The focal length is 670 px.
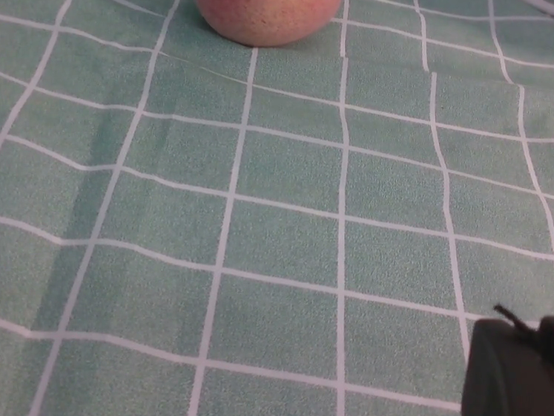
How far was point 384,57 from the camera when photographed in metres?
0.364

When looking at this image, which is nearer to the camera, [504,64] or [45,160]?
[45,160]

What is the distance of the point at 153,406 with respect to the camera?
19.7 centimetres

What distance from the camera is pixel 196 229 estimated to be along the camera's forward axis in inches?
9.72

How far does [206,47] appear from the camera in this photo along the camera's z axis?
0.328 meters

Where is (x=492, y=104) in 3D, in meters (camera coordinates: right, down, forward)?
(0.114, -0.055, 0.355)

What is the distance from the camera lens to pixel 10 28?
30.0 cm

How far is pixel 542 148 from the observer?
340 millimetres

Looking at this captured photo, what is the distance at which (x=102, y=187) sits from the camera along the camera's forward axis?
25.1 cm

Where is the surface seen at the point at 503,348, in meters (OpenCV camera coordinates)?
(0.034, 0.021, 0.101)

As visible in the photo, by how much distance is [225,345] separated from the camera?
21.7 centimetres

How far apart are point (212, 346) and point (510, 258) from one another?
0.136 meters

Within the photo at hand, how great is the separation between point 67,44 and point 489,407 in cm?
26.0

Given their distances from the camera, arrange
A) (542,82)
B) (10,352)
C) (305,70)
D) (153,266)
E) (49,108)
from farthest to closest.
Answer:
(542,82)
(305,70)
(49,108)
(153,266)
(10,352)

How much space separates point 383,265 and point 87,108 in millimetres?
138

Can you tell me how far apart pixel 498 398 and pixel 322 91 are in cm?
24.9

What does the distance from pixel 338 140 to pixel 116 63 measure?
0.350 feet

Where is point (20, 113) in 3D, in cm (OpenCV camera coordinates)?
(-10.3, -3.8, 26.7)

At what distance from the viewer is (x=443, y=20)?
1.349ft

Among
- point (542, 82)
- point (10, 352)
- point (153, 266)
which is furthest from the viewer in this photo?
point (542, 82)

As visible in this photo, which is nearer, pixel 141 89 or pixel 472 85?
pixel 141 89

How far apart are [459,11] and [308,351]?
0.283m

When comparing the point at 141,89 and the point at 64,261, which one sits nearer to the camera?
the point at 64,261
